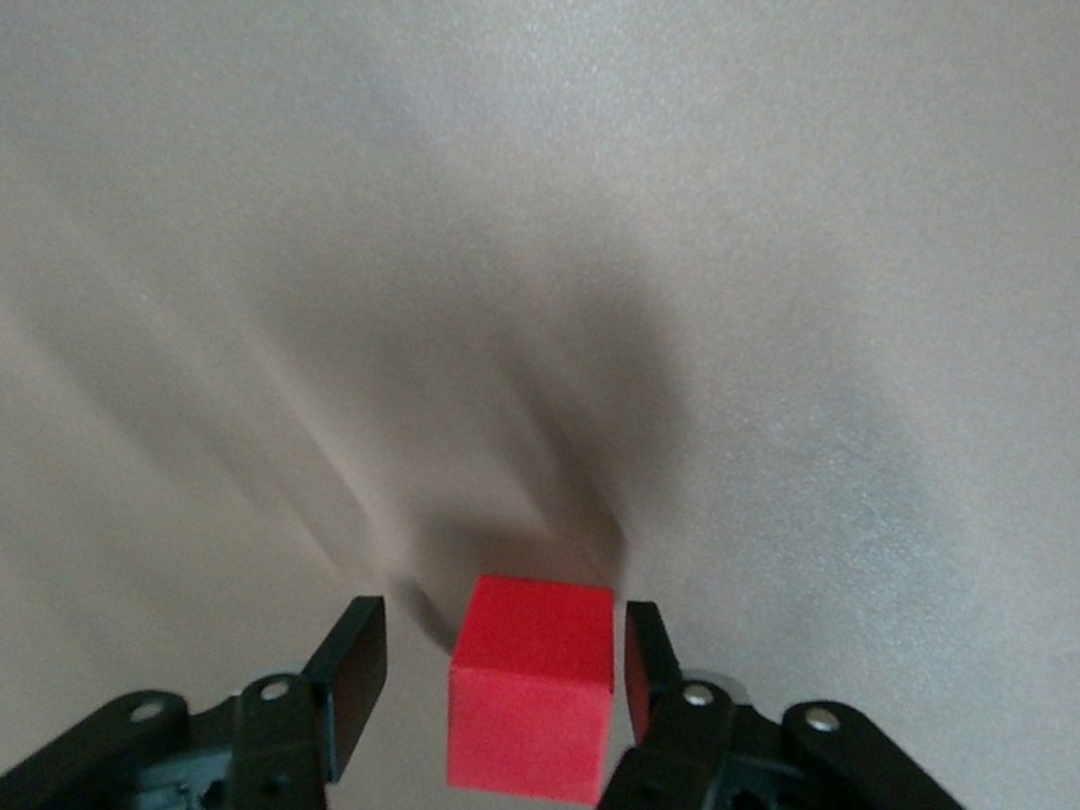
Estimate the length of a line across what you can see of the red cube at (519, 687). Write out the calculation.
Real size ≈ 3.2 cm
Edges: (450, 679), (611, 698)
Size in the image = √((611 − 450)² + (698 − 679)²) = 162 px
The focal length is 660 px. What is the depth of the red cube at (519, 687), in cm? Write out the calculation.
Depth = focal length × real size ÷ size in the image = 660 × 3.2 ÷ 162 = 13.0 cm
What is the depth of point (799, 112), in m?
0.120
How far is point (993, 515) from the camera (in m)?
0.140
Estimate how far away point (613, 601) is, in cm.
15.2
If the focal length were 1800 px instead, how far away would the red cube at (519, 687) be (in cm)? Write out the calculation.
Depth = focal length × real size ÷ size in the image = 1800 × 3.2 ÷ 162 = 35.6 cm
